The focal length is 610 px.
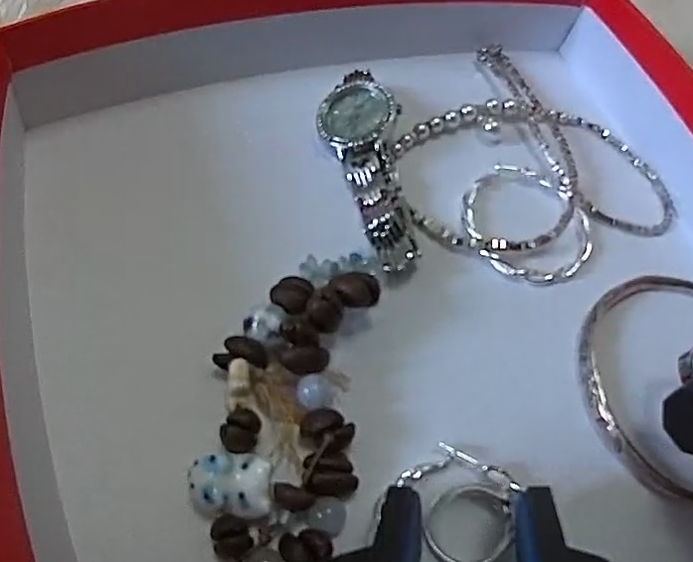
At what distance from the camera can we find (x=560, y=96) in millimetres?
202

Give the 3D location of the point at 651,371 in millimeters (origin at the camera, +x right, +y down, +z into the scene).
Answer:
(81, 24, 147)

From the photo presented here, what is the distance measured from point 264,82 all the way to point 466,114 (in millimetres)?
64

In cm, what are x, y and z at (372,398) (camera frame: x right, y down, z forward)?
(0.6, 2.6, 13.6)

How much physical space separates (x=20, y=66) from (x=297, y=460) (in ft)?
0.43

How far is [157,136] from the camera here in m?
0.17

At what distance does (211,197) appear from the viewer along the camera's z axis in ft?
0.53

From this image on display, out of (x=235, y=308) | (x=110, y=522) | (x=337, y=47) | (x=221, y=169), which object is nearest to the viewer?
(x=110, y=522)

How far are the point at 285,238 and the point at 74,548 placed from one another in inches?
3.54

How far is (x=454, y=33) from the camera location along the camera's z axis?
7.75 inches

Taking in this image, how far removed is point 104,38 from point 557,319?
0.15m

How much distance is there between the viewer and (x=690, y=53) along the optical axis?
8.78 inches

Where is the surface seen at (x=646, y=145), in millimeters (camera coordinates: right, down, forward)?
(101, -49, 190)

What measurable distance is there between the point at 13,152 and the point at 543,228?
15.4 cm

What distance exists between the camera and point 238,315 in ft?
0.47

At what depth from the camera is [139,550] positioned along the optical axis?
11.3 centimetres

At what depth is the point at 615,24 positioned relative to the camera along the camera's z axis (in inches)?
7.44

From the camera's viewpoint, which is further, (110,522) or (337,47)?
(337,47)

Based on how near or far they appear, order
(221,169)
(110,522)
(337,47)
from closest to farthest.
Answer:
(110,522) → (221,169) → (337,47)

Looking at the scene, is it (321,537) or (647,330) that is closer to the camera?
(321,537)

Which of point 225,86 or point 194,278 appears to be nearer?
point 194,278

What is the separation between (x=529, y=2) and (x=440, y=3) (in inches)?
1.37

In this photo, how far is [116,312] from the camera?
0.14 m
